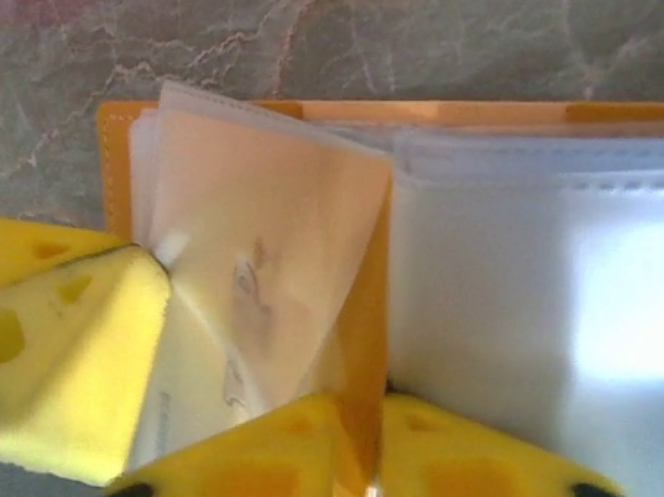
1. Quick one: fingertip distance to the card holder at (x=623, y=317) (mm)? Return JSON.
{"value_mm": 47}
